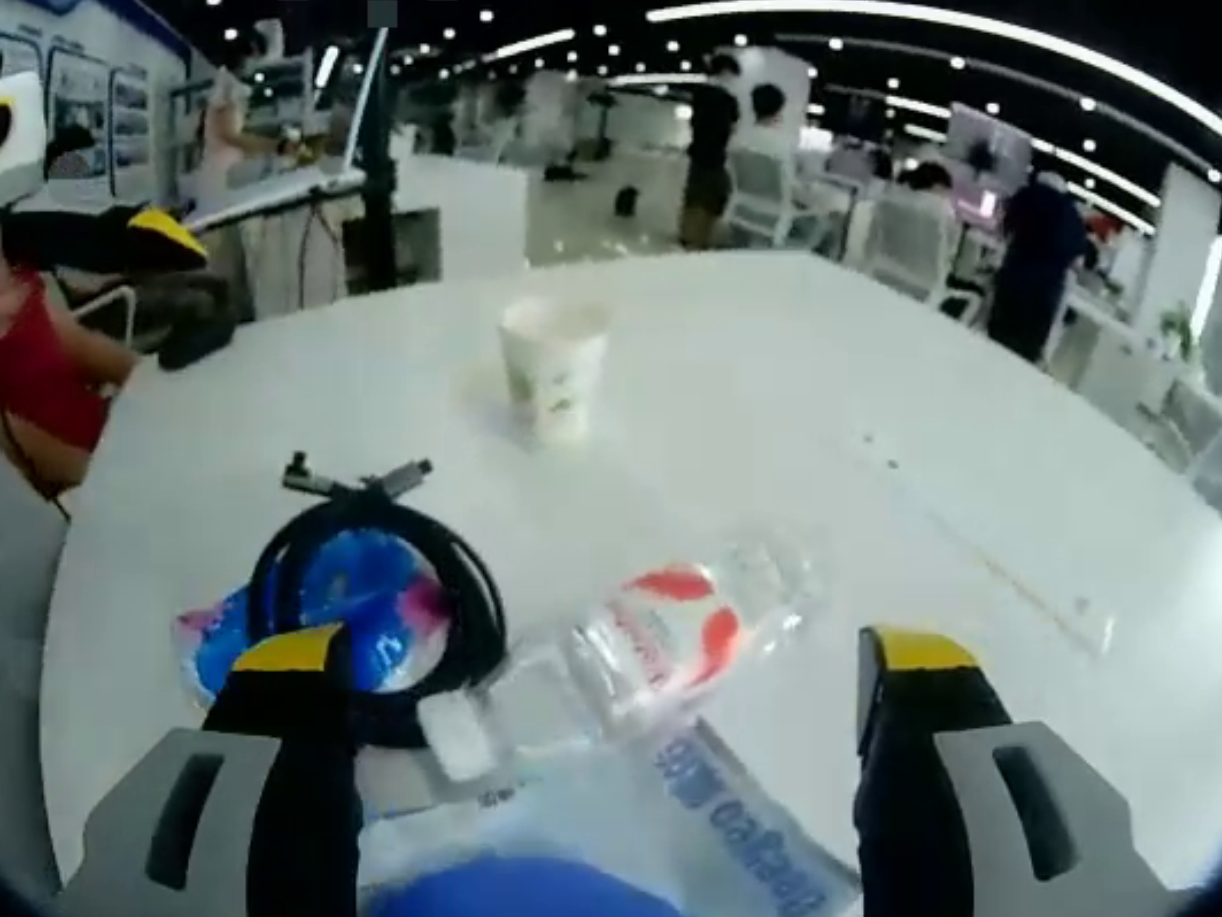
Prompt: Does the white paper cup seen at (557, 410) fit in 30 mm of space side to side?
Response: no

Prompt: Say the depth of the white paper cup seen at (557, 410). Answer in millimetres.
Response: Depth: 299 mm.

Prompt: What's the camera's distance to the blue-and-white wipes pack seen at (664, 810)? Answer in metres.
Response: It's roughly 0.131 m from the lens.

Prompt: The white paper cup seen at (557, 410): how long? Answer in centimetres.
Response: Maybe 9.5 cm.

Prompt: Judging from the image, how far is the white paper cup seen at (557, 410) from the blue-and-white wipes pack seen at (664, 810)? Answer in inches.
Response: The distance is about 8.9 in.

